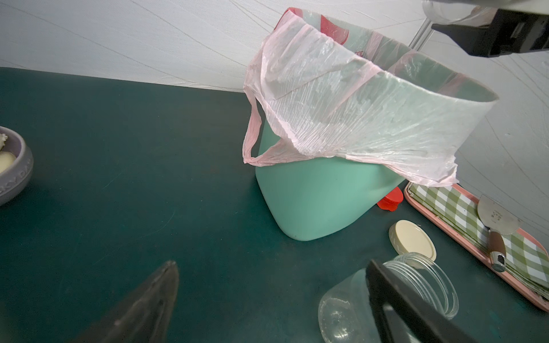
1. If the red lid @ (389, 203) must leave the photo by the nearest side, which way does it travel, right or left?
right
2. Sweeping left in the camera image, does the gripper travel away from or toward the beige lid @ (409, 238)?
away from
